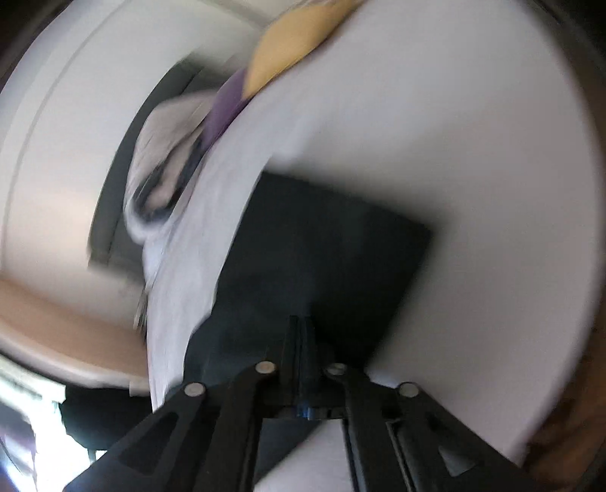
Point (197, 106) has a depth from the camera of eighty-one centimetres.
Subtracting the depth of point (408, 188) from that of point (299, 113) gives seventeen centimetres.
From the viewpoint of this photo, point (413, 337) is ten centimetres away.
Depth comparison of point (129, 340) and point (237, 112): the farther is point (129, 340).
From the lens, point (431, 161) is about eleven centimetres away.
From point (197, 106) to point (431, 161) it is one hundred eleven centimetres.
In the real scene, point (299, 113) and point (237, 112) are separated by fifty-six centimetres, point to point.
